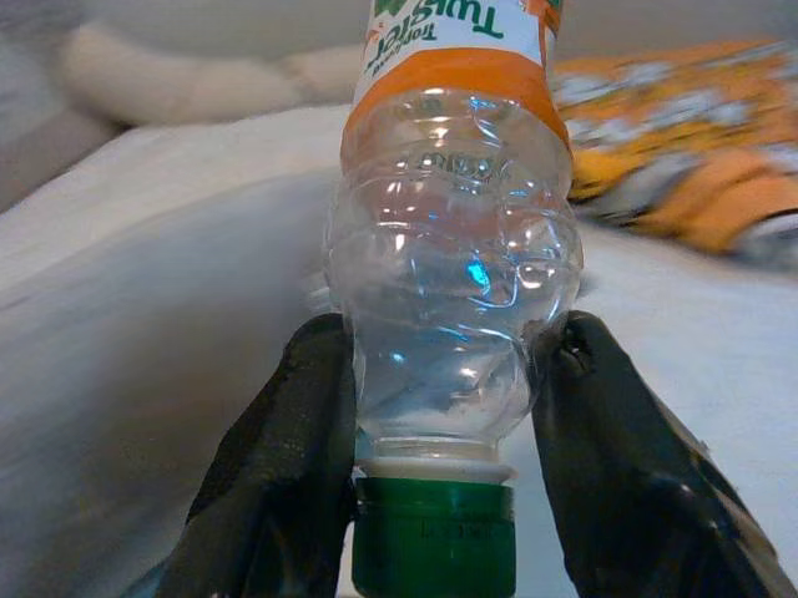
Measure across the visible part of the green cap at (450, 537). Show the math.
Physical size: about 2.6 cm
Opposite edges: (353, 537), (515, 537)
Size in pixels = 515 - 353 = 162 px
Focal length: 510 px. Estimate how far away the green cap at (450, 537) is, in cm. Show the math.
Distance = focal length * physical size / size in pixels = 510 * 2.6 / 162 = 8.2 cm
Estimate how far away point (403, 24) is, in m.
0.111
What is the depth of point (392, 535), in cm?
7.6
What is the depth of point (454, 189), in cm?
9.0
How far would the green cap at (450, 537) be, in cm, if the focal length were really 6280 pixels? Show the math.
Distance = focal length * physical size / size in pixels = 6280 * 2.6 / 162 = 100.8 cm
